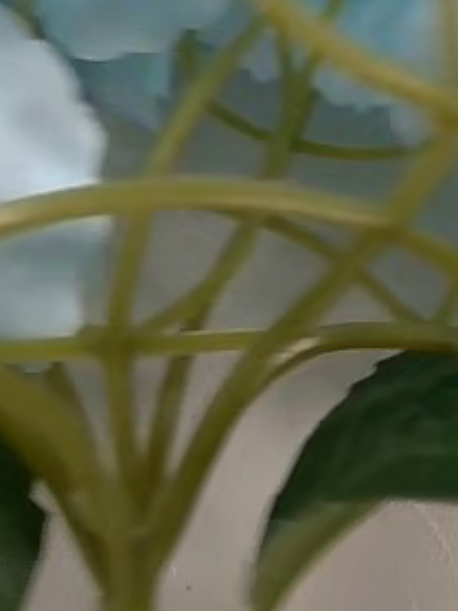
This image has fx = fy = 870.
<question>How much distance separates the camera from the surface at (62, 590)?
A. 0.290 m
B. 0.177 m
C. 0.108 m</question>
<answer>C.</answer>
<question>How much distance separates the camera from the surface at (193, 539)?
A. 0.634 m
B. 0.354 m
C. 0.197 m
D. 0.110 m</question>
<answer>D.</answer>
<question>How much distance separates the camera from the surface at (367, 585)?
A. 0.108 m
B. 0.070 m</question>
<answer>A.</answer>
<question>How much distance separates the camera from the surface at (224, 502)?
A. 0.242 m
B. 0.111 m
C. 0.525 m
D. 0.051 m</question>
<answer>B.</answer>
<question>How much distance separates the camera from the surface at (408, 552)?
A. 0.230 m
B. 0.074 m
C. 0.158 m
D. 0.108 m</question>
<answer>D.</answer>
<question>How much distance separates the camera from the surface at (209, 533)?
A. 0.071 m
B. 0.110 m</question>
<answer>B.</answer>
